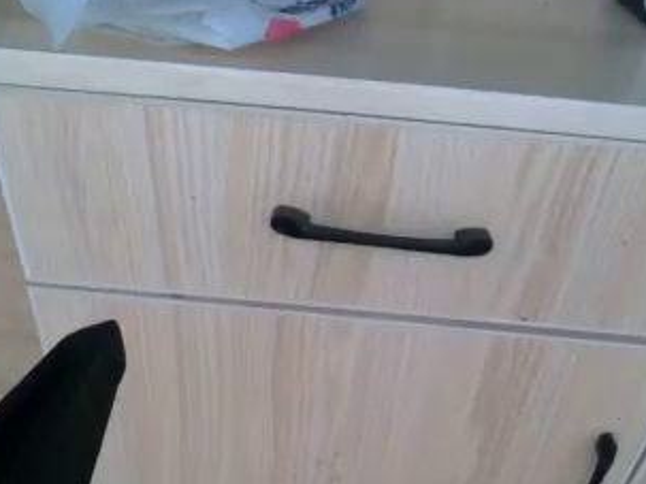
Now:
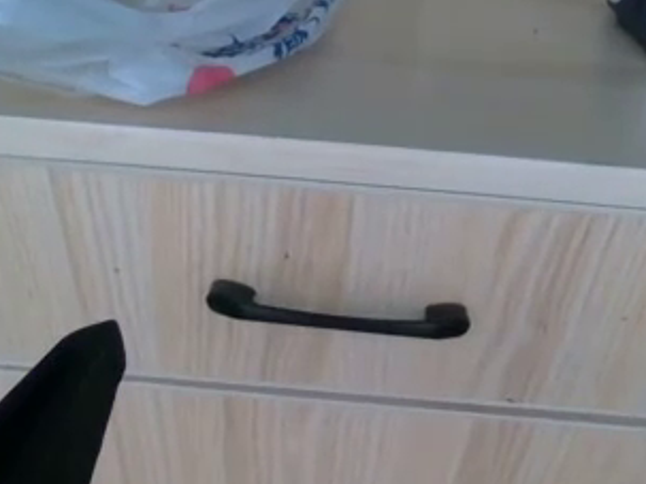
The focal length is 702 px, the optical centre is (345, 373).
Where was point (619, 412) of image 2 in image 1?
[619, 331]
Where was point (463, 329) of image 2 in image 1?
[486, 249]
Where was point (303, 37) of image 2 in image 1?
[353, 1]
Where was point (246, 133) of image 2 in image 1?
[312, 74]
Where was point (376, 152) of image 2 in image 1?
[420, 90]
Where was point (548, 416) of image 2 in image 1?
[558, 335]
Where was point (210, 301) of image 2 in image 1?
[272, 224]
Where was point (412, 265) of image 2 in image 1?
[445, 192]
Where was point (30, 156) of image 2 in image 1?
[131, 93]
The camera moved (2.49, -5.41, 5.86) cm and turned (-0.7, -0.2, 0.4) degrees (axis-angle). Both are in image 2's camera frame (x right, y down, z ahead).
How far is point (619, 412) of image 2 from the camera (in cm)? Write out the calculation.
In image 1: (619, 331)
Lens distortion: small
Corrected for the turn = (619, 331) rotated by (0.7, 0.2, -0.4) degrees = (622, 320)
Parallax in y = 320 − 412 = -92 px
Pixels from centre = 320 − 373 = -53 px
Depth = (focal length × move down − pixels from centre × move ahead) ÷ parallax = (702 × (-5.41) − (-53) × 5.86) ÷ (-92) = (-3797.82 − (-310.58)) ÷ (-92) = -3487.24 ÷ (-92) = 37.9 cm
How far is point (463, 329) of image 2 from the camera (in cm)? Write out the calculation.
In image 1: (486, 249)
Lens distortion: small
Corrected for the turn = (486, 249) rotated by (0.7, 0.2, -0.4) degrees = (488, 239)
Parallax in y = 239 − 329 = -90 px
Pixels from centre = 239 − 373 = -134 px
Depth = (focal length × move down − pixels from centre × move ahead) ÷ parallax = (702 × (-5.41) − (-134) × 5.86) ÷ (-90) = (-3797.82 − (-785.24)) ÷ (-90) = -3012.58 ÷ (-90) = 33.5 cm
